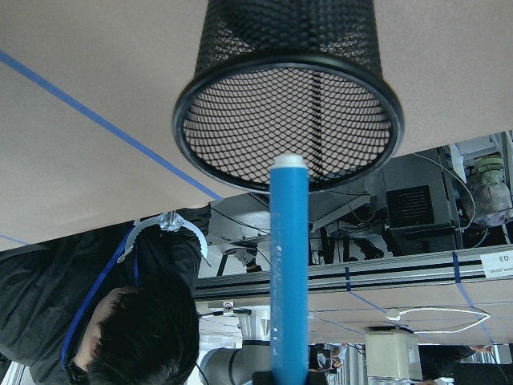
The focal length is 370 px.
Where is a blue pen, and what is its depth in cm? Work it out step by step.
Pixel: (288, 273)
Endpoints: (270, 269), (308, 269)
Apparent span = 308 − 270 = 38 px
True span ≈ 1.4 cm
Distance = focal length × true span / apparent span = 370 × 1.4 / 38 = 13.6 cm
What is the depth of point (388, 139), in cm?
14.8
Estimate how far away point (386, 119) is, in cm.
14.0
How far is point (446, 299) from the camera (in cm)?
94.5
